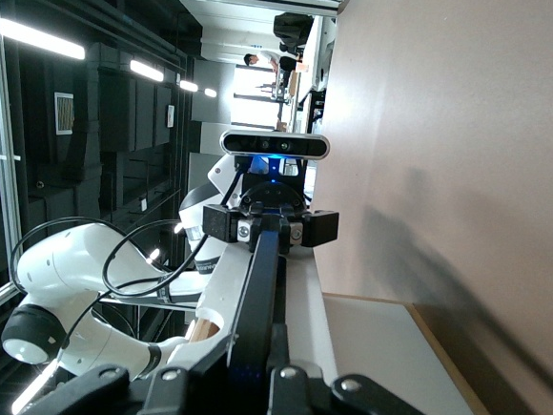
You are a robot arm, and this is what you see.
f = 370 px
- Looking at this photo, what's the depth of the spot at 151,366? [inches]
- around 29.7 in
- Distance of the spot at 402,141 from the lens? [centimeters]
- around 46.6 cm
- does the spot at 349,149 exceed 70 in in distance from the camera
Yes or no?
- no
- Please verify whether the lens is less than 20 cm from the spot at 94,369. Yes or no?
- yes
